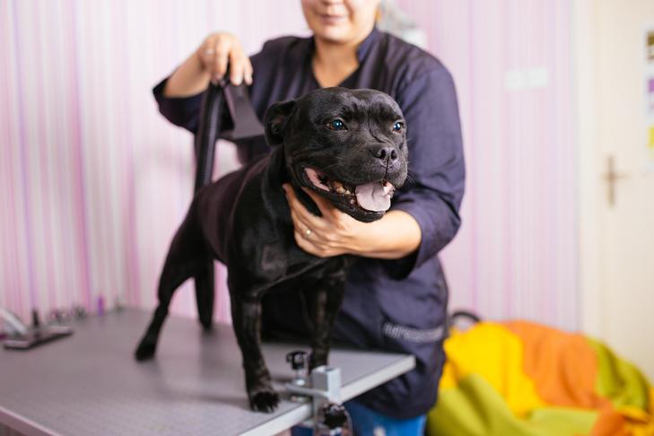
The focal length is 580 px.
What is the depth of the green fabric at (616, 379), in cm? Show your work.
Opposite edges: (589, 338), (647, 411)
Actual size ≈ 34.0 cm
Apparent size = √((647 - 589)² + (411 - 338)²) = 93 px
Depth = focal length × actual size / apparent size = 580 × 34.0 / 93 = 212.0 cm
